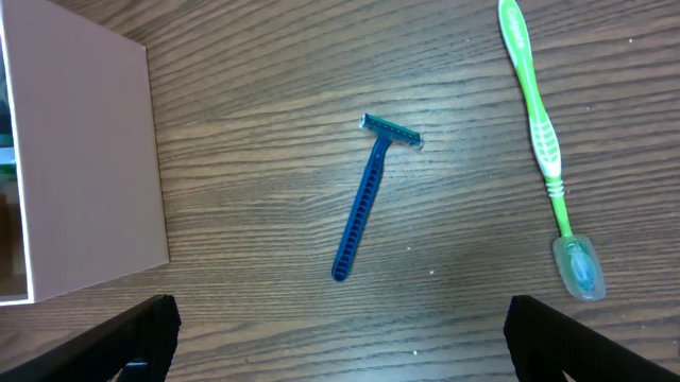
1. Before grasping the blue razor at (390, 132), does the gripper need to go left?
no
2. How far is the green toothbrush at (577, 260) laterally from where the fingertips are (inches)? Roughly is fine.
right: 5in
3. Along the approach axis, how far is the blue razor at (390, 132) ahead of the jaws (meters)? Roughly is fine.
0.15m
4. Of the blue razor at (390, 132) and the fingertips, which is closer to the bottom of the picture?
the fingertips
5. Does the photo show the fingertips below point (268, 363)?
no
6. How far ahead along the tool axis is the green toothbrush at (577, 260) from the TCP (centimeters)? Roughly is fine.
9cm
